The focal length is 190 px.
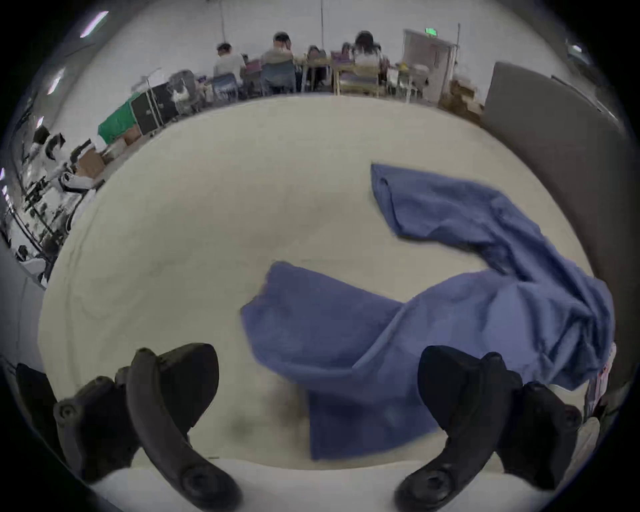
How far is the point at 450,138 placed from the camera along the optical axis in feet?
1.399

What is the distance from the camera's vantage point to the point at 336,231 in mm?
212

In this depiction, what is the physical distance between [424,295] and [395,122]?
554 mm

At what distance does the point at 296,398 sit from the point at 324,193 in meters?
0.238

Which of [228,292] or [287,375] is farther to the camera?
[228,292]

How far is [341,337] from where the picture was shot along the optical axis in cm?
14.7

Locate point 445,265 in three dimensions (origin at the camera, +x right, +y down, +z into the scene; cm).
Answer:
(14.1, 1.0, 18.4)

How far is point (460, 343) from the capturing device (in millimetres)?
106

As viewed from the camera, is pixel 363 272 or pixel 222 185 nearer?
pixel 363 272

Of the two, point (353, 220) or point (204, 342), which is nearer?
point (204, 342)

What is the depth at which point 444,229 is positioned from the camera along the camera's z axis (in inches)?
7.76

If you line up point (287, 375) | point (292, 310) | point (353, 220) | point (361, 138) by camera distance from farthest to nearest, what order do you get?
point (361, 138) > point (353, 220) > point (292, 310) > point (287, 375)

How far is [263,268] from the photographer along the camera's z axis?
0.617ft

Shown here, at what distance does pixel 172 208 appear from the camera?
0.255 metres

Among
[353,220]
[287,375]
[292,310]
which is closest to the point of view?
[287,375]

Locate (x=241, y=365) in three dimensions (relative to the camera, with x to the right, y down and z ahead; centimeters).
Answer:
(-6.7, 9.2, 13.5)

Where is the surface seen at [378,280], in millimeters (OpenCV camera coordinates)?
(57, 23, 178)

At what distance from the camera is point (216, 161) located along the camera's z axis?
0.333m

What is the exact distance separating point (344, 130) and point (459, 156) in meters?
0.303

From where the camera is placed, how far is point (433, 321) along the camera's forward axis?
151 millimetres

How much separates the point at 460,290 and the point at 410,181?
17.2cm

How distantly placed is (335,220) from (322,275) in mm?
75
